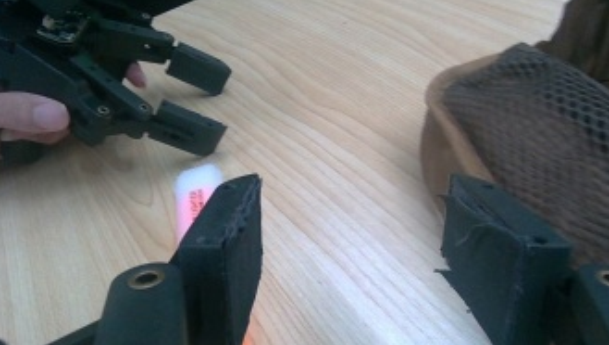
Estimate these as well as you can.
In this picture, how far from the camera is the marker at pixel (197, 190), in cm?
21.1

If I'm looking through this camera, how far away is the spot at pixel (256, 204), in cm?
9.5

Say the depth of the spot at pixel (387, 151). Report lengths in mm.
228

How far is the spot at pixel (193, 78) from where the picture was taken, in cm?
29.1

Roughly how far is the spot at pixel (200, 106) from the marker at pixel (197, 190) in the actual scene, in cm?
10.3

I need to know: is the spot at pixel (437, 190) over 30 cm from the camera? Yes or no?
no

